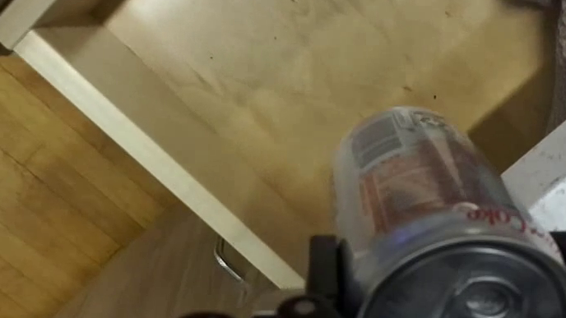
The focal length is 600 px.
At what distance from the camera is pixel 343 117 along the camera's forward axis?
1.200 feet

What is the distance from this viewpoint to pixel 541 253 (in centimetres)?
12.6

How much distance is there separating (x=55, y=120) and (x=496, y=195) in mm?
1041

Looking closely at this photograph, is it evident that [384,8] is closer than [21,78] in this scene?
Yes

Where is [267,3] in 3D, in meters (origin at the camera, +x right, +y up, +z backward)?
(-0.008, 0.086, -0.346)

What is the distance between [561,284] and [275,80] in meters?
0.253

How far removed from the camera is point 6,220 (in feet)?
3.790

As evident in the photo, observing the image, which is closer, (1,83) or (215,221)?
(215,221)

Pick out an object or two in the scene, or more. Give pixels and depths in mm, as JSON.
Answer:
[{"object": "silver soda can", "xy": [413, 176], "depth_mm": 154}]

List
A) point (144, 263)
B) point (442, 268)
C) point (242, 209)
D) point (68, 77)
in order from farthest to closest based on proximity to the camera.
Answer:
point (144, 263)
point (242, 209)
point (68, 77)
point (442, 268)

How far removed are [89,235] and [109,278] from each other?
0.215 metres

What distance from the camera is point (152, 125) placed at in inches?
11.97

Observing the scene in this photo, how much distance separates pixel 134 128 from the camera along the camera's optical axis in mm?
289

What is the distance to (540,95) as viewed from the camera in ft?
1.184

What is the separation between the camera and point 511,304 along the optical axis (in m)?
0.131

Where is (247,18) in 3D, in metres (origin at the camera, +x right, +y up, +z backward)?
(-0.019, 0.078, -0.349)

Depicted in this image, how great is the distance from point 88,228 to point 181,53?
2.835ft

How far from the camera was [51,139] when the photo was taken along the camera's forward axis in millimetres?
1094
